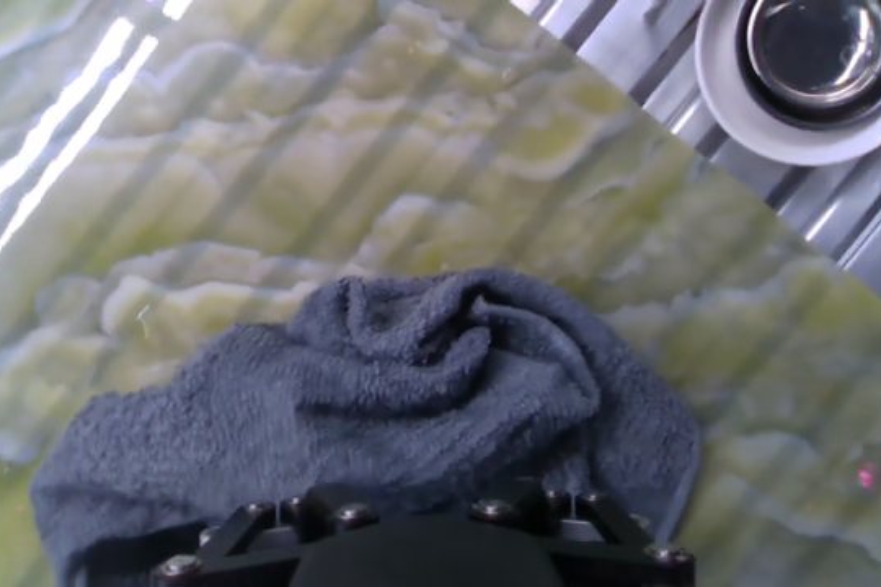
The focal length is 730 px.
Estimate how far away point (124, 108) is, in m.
0.352
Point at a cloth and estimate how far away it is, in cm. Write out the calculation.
Location: (441, 383)
Endpoints: (58, 442), (676, 395)
Size in pixels = √((676 − 58)² + (442 − 395)²) = 620 px
Actual size ≈ 25.2 cm
Distance = focal length × actual size / size in pixels = 730 × 25.2 / 620 = 29.7 cm
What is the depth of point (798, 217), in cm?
34.5
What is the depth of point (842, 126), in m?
0.326
